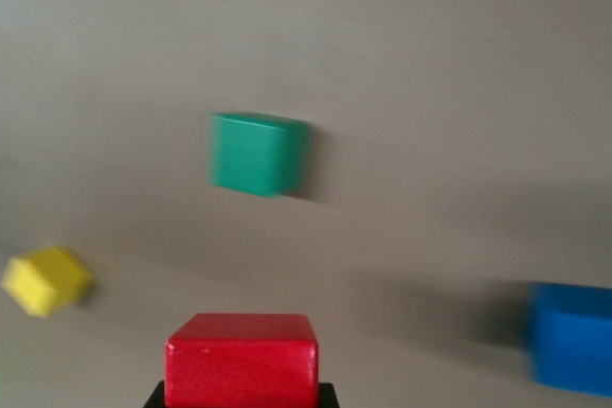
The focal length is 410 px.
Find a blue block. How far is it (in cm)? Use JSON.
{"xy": [571, 331], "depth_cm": 22.8}
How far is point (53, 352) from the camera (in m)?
0.52
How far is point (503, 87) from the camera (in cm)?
24.6
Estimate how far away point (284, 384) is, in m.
0.14
